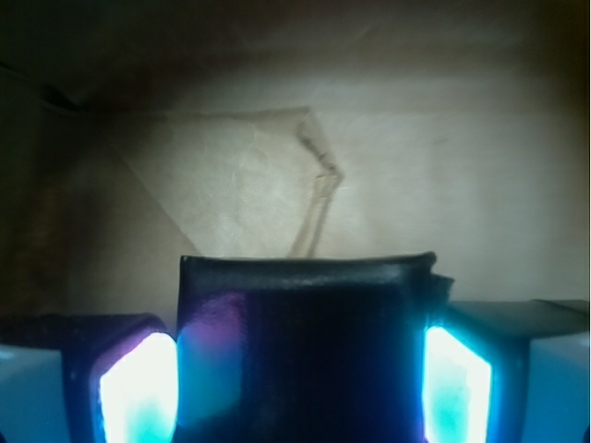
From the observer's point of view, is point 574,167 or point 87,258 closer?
point 574,167

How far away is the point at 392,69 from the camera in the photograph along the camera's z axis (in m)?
0.095

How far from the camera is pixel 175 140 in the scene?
0.109m

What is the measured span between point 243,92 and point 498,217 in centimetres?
9.1

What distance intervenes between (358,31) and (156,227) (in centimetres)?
9.3

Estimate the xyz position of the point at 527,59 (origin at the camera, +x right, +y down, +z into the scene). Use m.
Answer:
(0.078, -0.053, 0.087)

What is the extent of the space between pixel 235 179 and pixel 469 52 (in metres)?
0.084

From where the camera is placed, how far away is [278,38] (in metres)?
0.095

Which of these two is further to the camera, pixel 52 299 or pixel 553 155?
pixel 52 299

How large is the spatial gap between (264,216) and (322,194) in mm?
20

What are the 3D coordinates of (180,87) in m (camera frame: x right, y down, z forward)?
(-0.036, -0.050, 0.108)

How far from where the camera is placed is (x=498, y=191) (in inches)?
3.50

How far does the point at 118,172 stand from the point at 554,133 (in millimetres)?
149

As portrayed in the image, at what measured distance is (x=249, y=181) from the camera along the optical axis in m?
0.103

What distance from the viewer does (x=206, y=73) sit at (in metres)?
0.106

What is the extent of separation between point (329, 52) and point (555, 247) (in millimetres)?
93

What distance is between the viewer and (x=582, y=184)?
0.274 ft

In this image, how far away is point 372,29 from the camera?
0.291 ft

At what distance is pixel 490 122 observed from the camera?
3.55 inches

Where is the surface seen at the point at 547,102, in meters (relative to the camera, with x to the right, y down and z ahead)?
(0.084, -0.039, 0.087)
